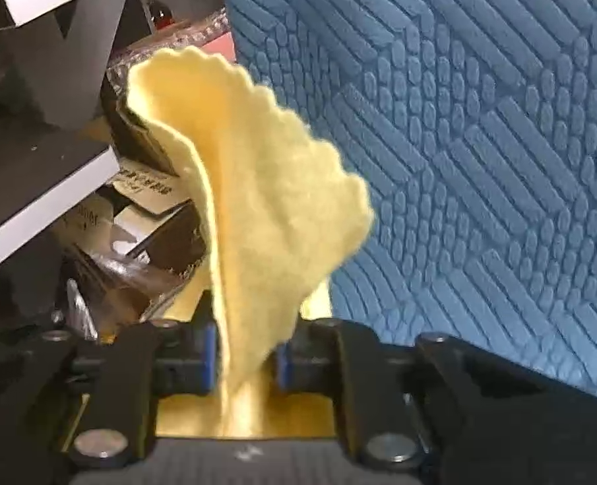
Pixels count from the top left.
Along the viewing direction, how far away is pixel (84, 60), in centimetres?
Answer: 77.0 cm
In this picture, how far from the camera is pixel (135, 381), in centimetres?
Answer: 7.1 cm
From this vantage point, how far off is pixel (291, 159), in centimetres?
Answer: 10.7 cm
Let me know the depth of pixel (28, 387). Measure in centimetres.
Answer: 6.4 cm
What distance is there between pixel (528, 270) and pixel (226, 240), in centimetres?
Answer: 19.9 cm
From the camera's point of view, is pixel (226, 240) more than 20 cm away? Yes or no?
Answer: no
